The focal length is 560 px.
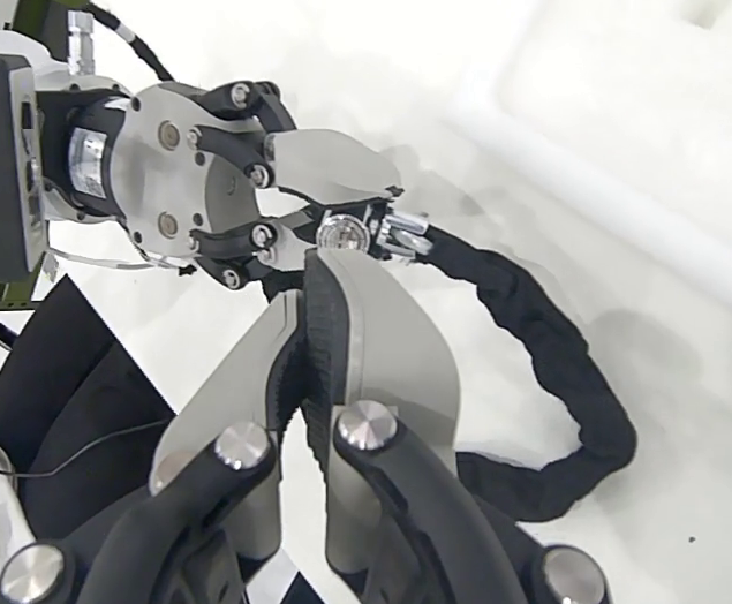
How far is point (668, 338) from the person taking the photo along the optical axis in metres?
0.23

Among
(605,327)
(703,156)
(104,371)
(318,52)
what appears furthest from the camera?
(104,371)

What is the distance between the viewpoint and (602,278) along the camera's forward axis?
245 millimetres

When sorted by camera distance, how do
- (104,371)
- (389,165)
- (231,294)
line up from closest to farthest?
(389,165), (231,294), (104,371)

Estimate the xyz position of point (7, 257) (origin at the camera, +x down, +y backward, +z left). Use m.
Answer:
(-0.013, -0.158, 0.110)

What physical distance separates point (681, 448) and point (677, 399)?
0.02 m

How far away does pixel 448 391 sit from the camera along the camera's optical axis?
10.4cm

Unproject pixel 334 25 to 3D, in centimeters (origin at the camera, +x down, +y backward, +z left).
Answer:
(-16.7, -32.9, 2.1)

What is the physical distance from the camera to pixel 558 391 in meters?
0.23

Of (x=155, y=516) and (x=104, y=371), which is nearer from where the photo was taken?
(x=155, y=516)

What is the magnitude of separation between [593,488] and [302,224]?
6.37 inches

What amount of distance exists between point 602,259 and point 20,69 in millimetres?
229

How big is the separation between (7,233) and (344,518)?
134mm

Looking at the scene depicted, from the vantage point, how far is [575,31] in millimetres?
209

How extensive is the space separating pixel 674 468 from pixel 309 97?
28.2 cm

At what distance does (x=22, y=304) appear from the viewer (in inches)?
42.84

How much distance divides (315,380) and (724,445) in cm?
18.6

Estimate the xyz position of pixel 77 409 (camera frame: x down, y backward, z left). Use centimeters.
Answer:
(14.1, -67.9, 37.3)

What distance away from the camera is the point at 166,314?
469 mm

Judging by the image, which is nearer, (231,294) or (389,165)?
(389,165)

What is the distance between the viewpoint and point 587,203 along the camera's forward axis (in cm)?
20.8

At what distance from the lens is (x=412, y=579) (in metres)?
0.08

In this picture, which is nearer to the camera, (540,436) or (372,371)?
(372,371)
